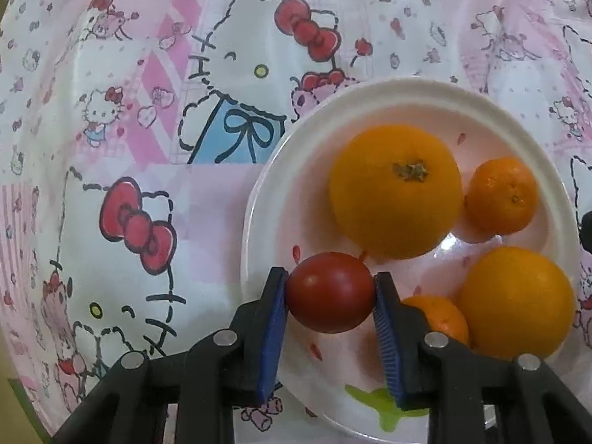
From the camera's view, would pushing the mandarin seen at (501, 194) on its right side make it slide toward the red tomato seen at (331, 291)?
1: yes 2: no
1
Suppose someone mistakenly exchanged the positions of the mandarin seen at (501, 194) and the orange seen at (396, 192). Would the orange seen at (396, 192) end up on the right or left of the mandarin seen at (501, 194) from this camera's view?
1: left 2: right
2
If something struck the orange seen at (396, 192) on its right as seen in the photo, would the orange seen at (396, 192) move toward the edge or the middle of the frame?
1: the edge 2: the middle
2
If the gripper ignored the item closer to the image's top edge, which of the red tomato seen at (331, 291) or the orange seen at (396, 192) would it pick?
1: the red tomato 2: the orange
1
